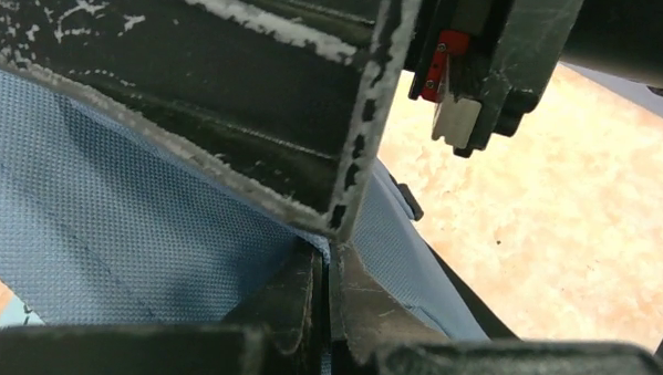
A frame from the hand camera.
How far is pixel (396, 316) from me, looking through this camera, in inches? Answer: Approximately 3.2 in.
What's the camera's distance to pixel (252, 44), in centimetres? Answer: Approximately 7.1 cm.
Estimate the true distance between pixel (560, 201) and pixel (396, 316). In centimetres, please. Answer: Approximately 52.8 cm.
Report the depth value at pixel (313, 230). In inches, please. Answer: Approximately 2.6 in.
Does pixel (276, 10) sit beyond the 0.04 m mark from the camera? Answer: Yes.
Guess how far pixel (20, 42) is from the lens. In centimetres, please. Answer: Approximately 8.4 cm.
